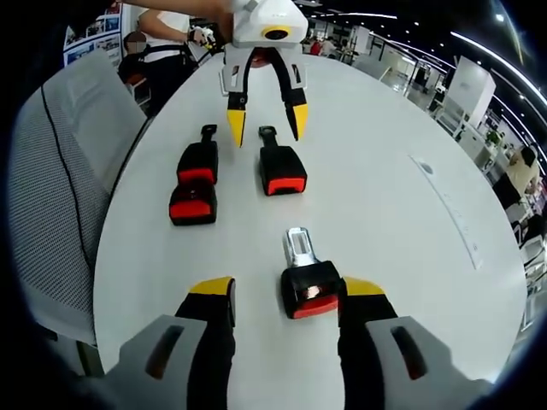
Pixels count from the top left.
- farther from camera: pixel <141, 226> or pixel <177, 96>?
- Pixel <177, 96> is farther.
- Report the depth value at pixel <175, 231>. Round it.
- Approximately 18 centimeters.
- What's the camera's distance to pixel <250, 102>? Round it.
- Depth: 40 centimeters.
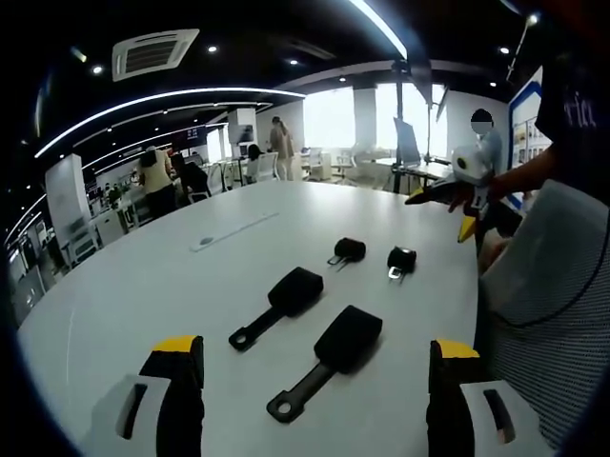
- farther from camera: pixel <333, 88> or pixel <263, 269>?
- Pixel <333, 88> is farther.
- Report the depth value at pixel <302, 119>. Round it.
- Approximately 471 centimeters.
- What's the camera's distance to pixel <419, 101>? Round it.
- Depth: 285 centimeters.
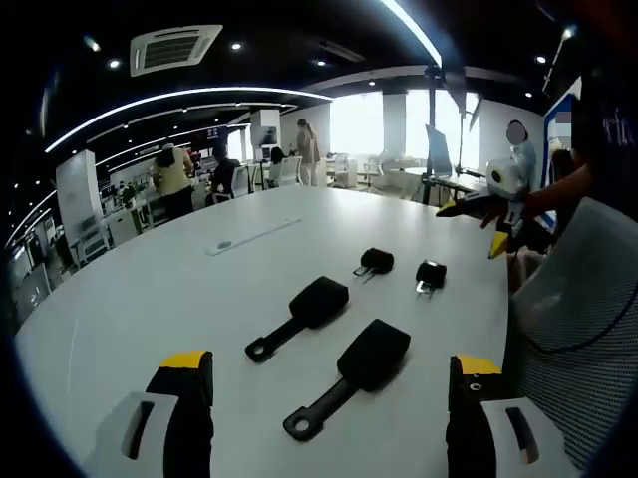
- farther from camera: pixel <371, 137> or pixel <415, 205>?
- Pixel <371, 137> is farther.
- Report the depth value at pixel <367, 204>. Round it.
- Approximately 79 centimeters.
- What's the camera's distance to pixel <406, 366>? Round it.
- Depth: 21 centimeters.
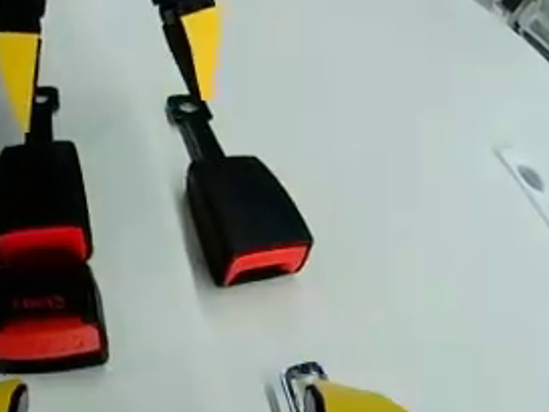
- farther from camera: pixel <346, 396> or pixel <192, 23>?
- Pixel <192, 23> is farther.
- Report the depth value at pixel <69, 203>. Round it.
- Approximately 19 centimeters.
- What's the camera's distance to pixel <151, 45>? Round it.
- Depth: 36 centimeters.
